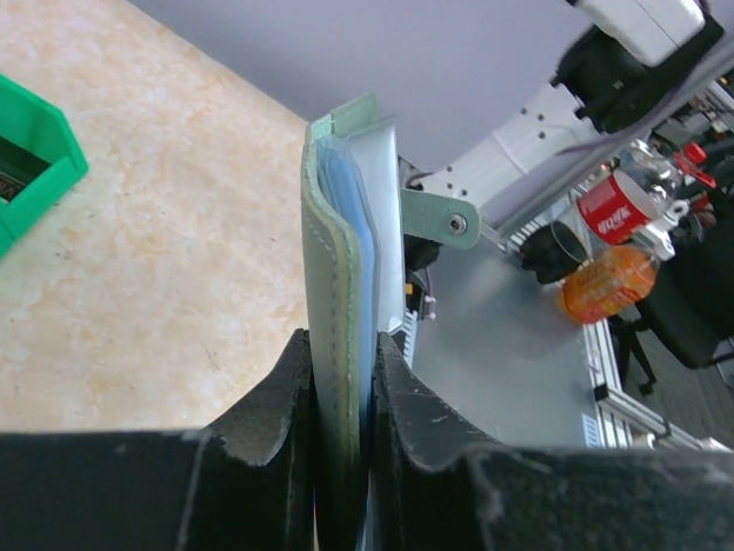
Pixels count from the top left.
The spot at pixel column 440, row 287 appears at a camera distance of 80.2 cm.
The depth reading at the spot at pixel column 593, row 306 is 95.1 cm.
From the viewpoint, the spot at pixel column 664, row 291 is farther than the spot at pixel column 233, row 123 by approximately 175.3 cm.
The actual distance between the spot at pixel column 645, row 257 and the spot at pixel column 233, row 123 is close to 73.5 cm.
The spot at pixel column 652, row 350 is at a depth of 300.9 cm.
